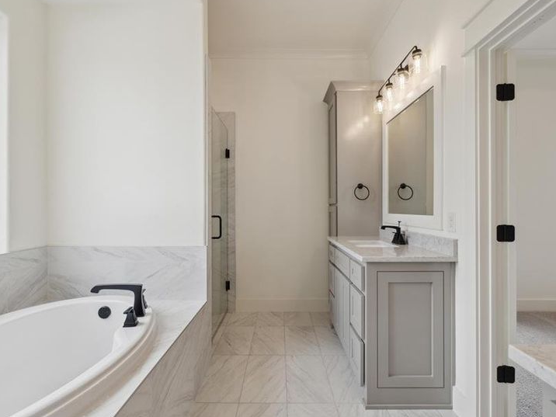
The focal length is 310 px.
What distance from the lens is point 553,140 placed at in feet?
10.4

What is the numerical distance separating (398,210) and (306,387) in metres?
1.53

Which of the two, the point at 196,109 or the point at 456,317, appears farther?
the point at 196,109

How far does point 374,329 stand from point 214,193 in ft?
5.42

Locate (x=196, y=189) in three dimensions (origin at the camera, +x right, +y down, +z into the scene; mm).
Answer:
(-559, -133, 2127)

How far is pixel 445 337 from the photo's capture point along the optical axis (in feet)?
5.72

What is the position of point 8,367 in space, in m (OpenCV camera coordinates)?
(-1.24, 0.74, 1.45)

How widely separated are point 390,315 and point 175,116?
6.14 ft

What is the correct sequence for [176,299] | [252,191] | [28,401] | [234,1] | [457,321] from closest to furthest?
1. [28,401]
2. [457,321]
3. [176,299]
4. [234,1]
5. [252,191]

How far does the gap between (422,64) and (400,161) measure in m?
0.74

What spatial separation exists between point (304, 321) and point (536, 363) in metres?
2.79

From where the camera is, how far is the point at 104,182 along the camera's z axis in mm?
2137

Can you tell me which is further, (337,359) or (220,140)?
(220,140)

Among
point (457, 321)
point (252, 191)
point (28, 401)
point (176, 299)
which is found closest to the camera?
point (28, 401)

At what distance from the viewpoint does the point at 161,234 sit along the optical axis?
2.13 meters

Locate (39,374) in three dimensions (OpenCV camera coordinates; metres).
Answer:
(-1.16, 0.81, 1.54)

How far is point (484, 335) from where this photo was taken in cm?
151

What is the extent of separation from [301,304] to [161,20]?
9.59 ft

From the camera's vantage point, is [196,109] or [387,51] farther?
[387,51]

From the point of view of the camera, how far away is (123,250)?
84.0 inches

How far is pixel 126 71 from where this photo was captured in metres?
2.13

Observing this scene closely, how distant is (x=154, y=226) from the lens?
214 centimetres

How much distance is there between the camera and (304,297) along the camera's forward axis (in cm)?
348
